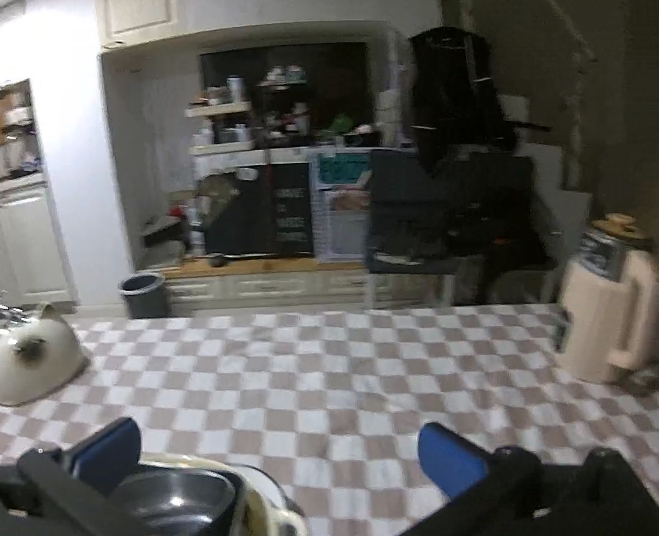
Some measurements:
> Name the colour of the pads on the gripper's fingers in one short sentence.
The gripper's pads are blue.
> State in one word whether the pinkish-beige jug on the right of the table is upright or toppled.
Upright
> Pixel (265, 107) or the steel bowl at (174, 497): which one is farther away from the camera?
pixel (265, 107)
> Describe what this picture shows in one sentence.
A gripper is held over a table with a checkered tablecloth, with a metal bowl near the gripper, a kettle on the left, a beige jug on the right, and chairs and cluttered shelves in the background.
> Determine whether pixel (226, 110) or pixel (55, 340) is closer to the camera.
pixel (55, 340)
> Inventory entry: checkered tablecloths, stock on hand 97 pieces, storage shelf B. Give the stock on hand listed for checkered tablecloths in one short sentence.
The stock on hand is 97 pieces.
> Tell me how far into the scene pixel (386, 119) sits, measured from the camera. Answer in metres.
2.13
